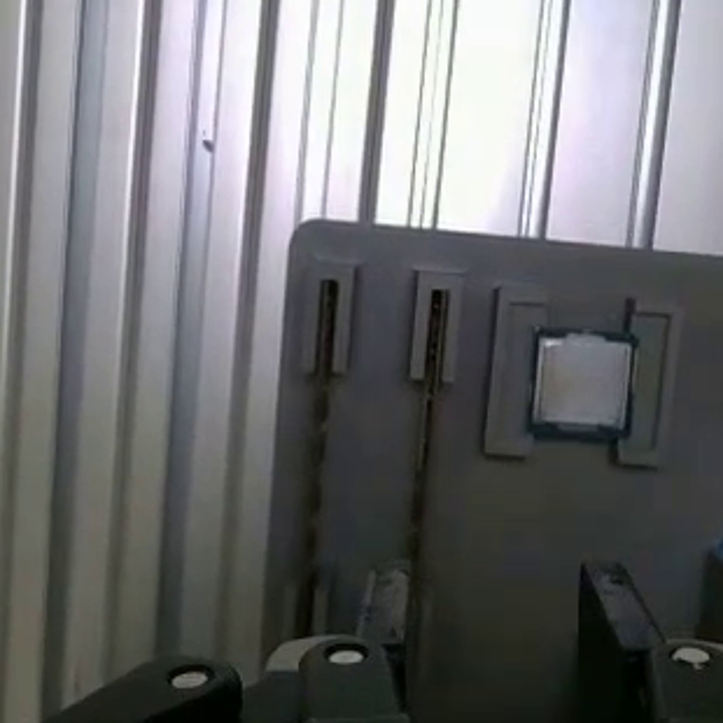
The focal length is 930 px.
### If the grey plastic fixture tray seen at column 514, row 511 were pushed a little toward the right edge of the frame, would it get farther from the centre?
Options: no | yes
yes

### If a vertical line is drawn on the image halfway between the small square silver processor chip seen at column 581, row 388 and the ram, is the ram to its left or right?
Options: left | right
left

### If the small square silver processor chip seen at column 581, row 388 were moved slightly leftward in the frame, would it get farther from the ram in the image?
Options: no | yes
no

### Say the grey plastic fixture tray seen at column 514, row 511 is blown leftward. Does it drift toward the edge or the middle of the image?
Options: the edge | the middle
the middle

